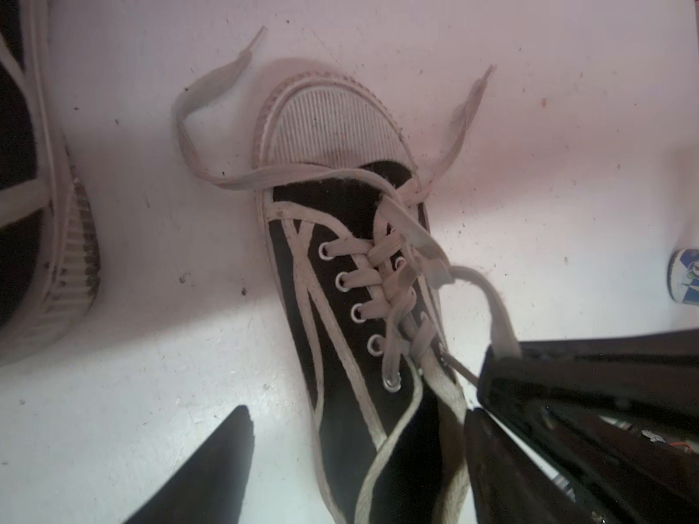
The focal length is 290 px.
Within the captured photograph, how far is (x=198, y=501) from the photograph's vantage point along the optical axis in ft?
0.211

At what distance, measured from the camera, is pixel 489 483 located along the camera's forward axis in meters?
0.081

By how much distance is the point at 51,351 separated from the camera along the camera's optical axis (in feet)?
0.442

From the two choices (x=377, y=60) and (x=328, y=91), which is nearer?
(x=328, y=91)

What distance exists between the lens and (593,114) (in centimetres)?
27.8

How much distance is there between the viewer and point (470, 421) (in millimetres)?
92

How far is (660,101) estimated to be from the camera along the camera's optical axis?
1.066ft

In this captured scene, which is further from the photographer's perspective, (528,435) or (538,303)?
(538,303)

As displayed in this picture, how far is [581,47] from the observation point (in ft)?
0.884

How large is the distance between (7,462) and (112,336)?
6.1 cm

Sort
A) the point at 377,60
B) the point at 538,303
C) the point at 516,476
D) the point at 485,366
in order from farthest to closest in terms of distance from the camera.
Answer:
the point at 538,303, the point at 377,60, the point at 485,366, the point at 516,476

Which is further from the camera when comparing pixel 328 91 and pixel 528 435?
pixel 328 91

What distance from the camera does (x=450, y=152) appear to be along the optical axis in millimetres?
213

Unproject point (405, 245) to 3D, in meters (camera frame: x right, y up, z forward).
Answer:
(0.026, 0.007, 0.135)

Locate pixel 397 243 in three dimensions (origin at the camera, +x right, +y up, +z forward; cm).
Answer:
(2.4, 0.9, 14.4)

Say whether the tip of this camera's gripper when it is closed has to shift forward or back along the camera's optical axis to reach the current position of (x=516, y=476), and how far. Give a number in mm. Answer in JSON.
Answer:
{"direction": "back", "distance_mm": 29}

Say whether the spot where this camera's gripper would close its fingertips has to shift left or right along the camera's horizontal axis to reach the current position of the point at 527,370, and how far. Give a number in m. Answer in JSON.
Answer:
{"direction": "right", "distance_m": 0.050}

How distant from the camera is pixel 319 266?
140mm

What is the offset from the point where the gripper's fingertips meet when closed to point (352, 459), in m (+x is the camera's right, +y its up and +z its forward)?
(0.000, -0.037, 0.041)

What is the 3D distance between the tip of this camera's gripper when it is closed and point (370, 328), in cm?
4.8

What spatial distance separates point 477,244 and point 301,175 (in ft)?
0.506

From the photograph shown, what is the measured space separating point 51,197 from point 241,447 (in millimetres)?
102

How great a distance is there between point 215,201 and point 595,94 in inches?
14.06

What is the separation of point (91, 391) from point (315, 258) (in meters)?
0.121

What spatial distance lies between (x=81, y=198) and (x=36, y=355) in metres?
0.069

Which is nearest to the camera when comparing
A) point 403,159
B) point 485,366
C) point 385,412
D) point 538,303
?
point 485,366

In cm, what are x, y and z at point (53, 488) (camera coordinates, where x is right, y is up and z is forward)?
(-13.5, -9.7, 13.7)
